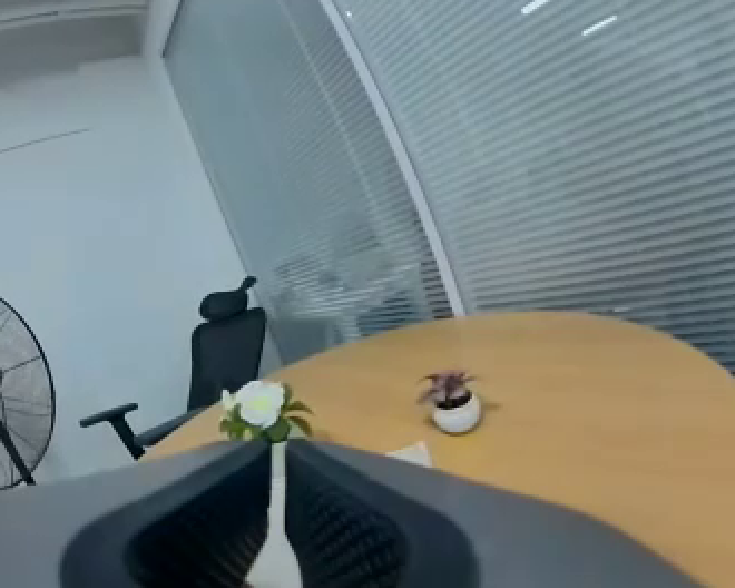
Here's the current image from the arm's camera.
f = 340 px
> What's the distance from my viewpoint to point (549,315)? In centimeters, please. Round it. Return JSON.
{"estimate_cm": 70}
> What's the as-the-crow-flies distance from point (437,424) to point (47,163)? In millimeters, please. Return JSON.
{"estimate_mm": 2016}
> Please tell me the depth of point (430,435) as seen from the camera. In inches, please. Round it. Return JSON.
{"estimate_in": 18}
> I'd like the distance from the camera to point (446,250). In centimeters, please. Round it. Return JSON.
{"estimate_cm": 86}
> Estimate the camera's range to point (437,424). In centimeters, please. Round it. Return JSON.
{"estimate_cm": 46}
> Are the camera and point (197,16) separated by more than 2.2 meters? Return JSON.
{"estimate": false}
